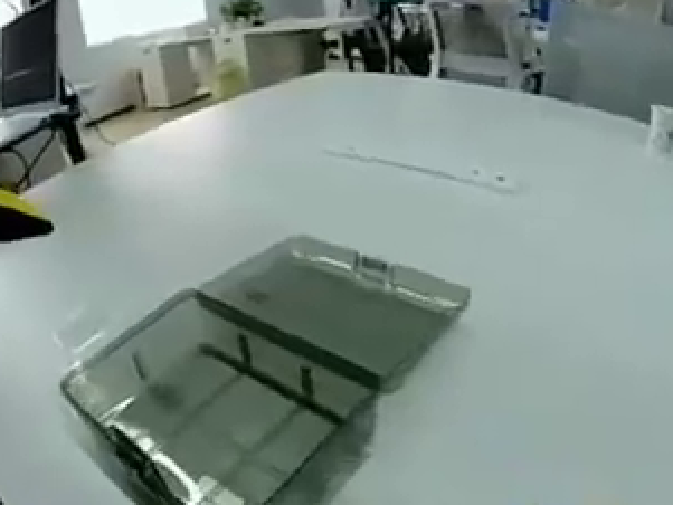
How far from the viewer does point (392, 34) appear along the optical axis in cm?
417.0

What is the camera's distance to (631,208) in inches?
20.08

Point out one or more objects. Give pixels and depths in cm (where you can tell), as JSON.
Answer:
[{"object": "table", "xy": [669, 296], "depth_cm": 35.9}, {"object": "paper cup", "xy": [667, 126], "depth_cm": 67.6}, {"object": "clear grey plastic box", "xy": [235, 383]}]

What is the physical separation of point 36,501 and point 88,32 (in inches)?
198.37

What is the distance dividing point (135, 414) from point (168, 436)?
0.035 meters

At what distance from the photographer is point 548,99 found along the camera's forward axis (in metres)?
1.009

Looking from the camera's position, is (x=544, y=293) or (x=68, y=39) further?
(x=68, y=39)

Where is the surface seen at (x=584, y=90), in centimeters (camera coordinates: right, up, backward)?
(65.0, 44.6, -106.9)

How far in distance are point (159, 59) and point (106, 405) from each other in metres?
4.647

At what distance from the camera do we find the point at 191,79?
4433 millimetres

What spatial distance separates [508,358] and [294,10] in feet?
20.825

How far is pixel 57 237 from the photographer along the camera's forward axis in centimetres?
53.3

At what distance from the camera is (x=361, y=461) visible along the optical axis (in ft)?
0.807

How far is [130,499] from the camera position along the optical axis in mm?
224

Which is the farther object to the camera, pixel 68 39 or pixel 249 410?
pixel 68 39

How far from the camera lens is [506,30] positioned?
1.884 meters

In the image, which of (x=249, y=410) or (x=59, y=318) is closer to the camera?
(x=249, y=410)

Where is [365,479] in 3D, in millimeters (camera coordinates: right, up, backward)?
(17, -123, -236)
